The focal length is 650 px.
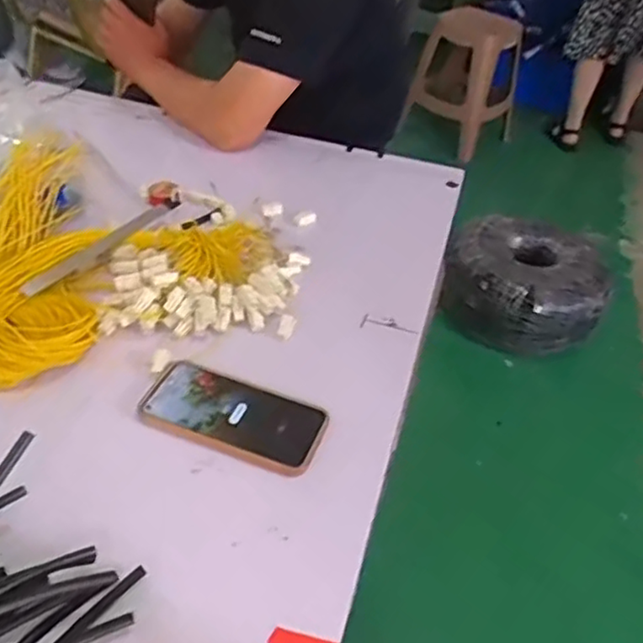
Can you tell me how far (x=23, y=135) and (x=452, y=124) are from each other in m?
1.968

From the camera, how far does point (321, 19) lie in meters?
1.067

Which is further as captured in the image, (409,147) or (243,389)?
(409,147)

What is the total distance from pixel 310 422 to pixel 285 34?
72.0cm

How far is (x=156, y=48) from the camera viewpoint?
105.2 centimetres

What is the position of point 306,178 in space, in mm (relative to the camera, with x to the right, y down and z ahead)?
(-23, -229, 1043)

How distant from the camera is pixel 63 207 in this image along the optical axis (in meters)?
0.785

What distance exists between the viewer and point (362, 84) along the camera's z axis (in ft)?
3.849

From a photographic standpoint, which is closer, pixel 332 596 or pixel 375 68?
pixel 332 596

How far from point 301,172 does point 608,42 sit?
6.076 ft

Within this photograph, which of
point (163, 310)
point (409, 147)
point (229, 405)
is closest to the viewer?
point (229, 405)

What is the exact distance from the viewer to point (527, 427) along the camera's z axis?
1629mm

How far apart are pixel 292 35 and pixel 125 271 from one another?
1.879ft

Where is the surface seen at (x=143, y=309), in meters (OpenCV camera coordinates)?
(-0.182, -0.012, 0.668)

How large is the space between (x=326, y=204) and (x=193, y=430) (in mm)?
561

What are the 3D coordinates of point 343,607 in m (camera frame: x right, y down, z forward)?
(0.017, 0.212, 0.487)

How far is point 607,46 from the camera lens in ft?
7.759

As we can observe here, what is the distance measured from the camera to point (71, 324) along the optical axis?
0.651 metres

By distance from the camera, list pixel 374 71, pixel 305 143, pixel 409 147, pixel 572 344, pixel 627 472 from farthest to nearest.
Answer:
pixel 409 147
pixel 572 344
pixel 627 472
pixel 374 71
pixel 305 143

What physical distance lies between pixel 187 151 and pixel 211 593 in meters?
0.763

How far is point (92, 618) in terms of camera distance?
0.449 m

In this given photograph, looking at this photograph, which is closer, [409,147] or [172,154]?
[172,154]

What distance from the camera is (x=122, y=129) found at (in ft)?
3.459
